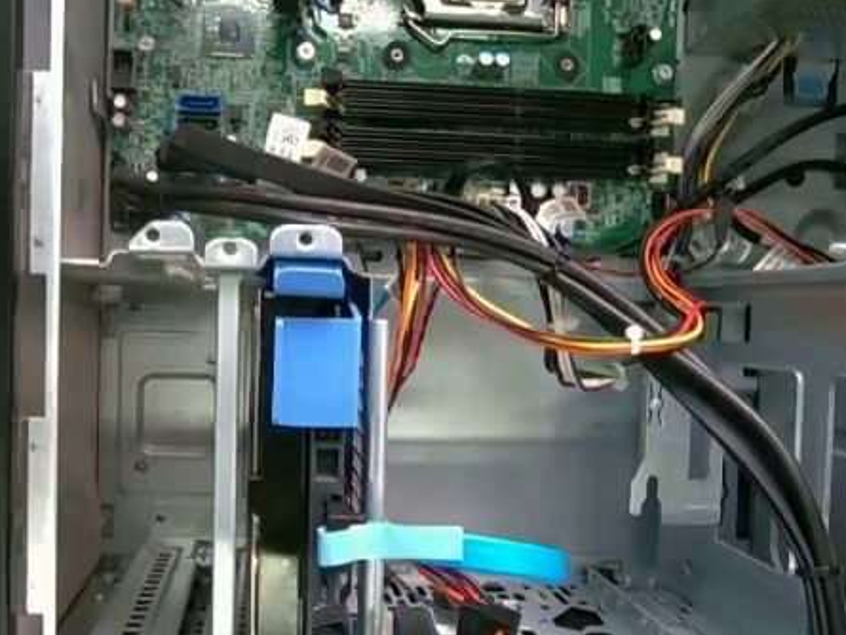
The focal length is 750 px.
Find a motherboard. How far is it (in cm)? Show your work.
Location: (423, 27)
Opposite edges: (110, 49), (676, 60)
Size in pixels = √((676 − 110)² + (60 − 49)²) = 566 px
True size ≈ 24.4 cm
Distance from the camera = focal length × true size / size in pixels = 750 × 24.4 / 566 = 32.3 cm
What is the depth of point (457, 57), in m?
0.323
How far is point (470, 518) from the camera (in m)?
0.346
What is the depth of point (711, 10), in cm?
32.0
